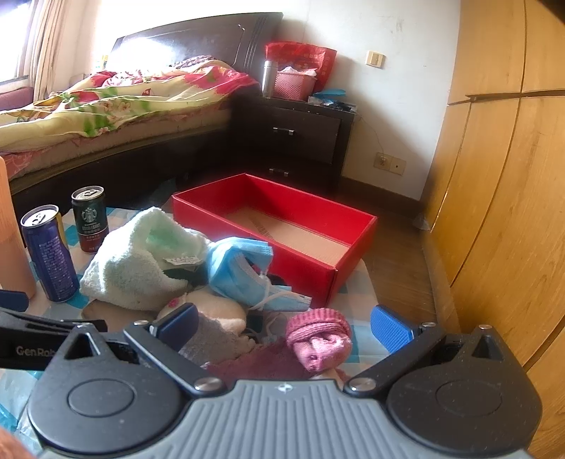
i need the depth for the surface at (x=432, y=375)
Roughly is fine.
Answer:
5 centimetres
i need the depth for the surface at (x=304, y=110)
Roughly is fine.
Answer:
95 centimetres
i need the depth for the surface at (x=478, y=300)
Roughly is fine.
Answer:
47 centimetres
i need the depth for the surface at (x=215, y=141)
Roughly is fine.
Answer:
102 centimetres
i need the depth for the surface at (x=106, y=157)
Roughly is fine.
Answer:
55 centimetres
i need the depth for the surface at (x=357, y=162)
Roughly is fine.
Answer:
131 centimetres
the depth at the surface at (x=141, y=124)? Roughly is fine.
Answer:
62 centimetres
